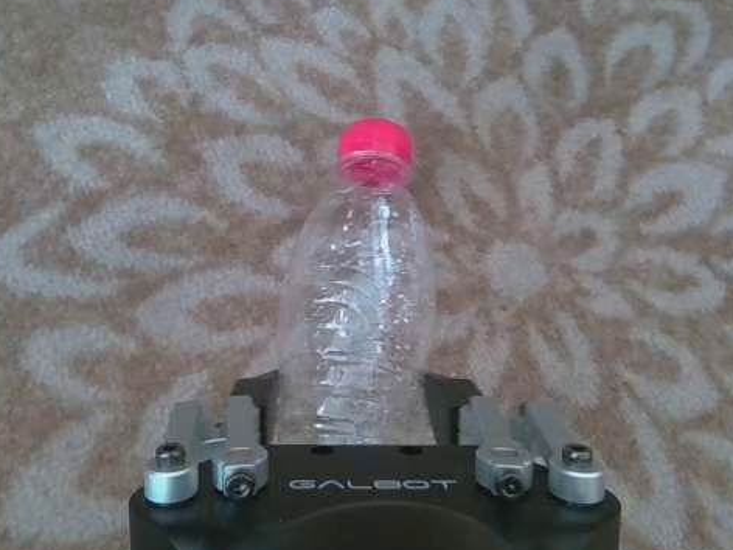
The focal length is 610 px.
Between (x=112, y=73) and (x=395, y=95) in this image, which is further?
(x=395, y=95)

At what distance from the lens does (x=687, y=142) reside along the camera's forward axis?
34.0 cm

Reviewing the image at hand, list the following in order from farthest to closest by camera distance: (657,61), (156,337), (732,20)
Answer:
(732,20) → (657,61) → (156,337)

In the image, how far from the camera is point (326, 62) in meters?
0.303

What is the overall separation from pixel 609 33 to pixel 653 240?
12.9 centimetres

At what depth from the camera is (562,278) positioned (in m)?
0.294

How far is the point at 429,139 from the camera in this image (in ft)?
0.993

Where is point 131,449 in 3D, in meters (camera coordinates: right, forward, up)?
(-0.089, 0.227, -0.066)

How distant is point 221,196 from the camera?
0.267 m

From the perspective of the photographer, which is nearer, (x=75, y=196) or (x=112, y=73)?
(x=75, y=196)

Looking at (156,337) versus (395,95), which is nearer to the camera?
(156,337)

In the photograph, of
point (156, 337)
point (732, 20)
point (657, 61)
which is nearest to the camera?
point (156, 337)

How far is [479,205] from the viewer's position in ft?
0.973

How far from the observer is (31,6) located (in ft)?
0.906

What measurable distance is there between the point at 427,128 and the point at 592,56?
0.379ft

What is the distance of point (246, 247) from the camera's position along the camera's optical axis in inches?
10.33

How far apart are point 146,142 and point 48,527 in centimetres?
16.2

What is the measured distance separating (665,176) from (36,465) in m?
0.324

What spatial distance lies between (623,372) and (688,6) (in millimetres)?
241

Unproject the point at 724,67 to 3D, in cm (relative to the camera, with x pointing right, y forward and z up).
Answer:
(21.0, 36.7, 12.2)

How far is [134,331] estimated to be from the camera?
0.240 meters

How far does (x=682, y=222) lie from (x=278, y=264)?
20.9cm

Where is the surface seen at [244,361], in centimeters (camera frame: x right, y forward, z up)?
(-5.0, 24.7, -3.5)
